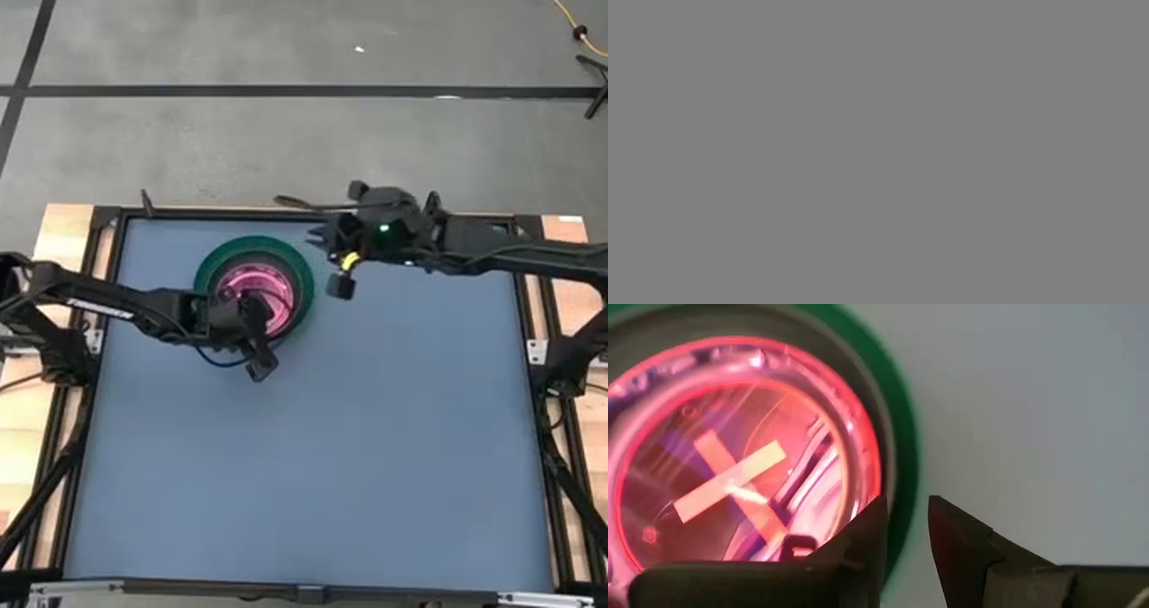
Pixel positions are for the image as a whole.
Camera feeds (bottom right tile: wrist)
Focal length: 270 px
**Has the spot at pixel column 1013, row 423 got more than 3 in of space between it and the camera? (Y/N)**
Y

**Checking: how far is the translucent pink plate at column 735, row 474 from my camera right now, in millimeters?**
about 133 mm

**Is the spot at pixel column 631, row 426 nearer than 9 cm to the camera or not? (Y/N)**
N

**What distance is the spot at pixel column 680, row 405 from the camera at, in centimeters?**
about 13.8 cm

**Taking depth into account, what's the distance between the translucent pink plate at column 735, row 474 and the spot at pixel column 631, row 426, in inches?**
about 2.1 in

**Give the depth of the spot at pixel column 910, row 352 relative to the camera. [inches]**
about 7.6 in

